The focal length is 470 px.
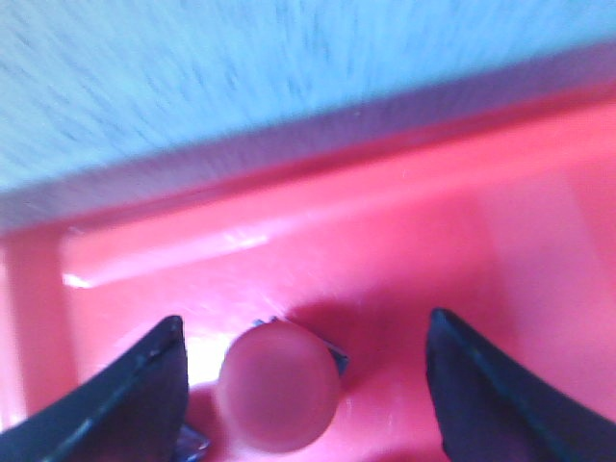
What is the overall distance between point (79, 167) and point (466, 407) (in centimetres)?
11.7

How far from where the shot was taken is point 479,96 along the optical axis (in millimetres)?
154

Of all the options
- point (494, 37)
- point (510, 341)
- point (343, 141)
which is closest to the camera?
point (494, 37)

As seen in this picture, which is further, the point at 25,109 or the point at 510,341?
the point at 510,341

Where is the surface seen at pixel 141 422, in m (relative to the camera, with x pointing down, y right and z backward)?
(0.036, -0.029, -0.085)

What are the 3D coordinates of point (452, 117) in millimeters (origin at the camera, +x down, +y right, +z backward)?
(-36, 53, -169)

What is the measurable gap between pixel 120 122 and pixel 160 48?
2.4cm

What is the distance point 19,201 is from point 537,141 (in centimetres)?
21.0

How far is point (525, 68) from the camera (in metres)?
0.140

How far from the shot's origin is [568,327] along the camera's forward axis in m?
0.207

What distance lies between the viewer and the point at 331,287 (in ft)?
0.712

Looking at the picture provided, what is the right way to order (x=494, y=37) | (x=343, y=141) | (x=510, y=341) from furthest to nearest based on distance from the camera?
(x=510, y=341), (x=343, y=141), (x=494, y=37)

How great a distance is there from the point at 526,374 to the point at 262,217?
154 mm

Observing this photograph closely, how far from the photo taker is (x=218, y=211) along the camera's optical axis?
22.5 centimetres

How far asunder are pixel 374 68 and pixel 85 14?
8.5 cm

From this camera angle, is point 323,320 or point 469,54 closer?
point 469,54

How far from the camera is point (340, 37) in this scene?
130 millimetres

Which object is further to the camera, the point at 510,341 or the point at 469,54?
the point at 510,341

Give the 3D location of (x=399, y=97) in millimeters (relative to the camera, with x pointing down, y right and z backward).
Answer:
(-36, 28, -139)

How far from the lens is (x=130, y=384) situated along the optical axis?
82 mm

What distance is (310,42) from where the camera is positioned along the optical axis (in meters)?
0.132

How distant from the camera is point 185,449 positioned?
0.207m

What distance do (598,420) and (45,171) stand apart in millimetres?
140
